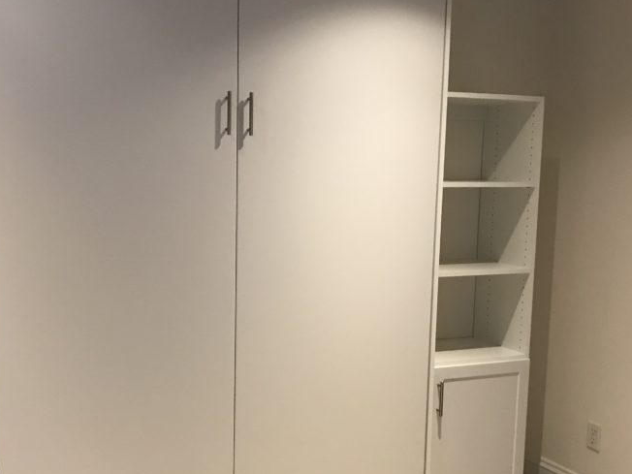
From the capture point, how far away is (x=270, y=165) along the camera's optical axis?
2589mm

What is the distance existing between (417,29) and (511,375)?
54.0 inches

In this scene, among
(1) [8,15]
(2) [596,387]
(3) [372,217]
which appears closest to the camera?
(1) [8,15]

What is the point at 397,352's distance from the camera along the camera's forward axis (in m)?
2.86

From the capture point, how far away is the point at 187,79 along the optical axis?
245cm

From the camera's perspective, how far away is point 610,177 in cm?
320

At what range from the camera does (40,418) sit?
2321 millimetres

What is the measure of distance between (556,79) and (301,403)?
1855 millimetres

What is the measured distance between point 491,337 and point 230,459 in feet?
4.39

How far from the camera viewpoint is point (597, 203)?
3256mm

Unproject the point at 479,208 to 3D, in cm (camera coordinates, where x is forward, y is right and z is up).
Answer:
(344, 71, 12)

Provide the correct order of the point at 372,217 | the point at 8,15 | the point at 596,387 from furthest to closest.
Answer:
the point at 596,387 → the point at 372,217 → the point at 8,15

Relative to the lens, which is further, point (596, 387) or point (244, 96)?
point (596, 387)

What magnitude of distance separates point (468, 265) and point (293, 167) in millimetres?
1021

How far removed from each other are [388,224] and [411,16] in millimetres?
725

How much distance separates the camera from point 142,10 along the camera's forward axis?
7.81 ft

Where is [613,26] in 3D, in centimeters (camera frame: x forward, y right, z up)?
(322, 117, 83)

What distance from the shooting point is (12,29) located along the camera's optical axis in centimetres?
223

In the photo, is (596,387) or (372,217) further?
(596,387)

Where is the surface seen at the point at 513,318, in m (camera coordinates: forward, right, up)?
(3.22, 0.80, -0.34)

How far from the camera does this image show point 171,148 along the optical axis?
8.01ft

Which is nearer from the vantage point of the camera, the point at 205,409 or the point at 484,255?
the point at 205,409

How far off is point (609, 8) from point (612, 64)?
23 centimetres
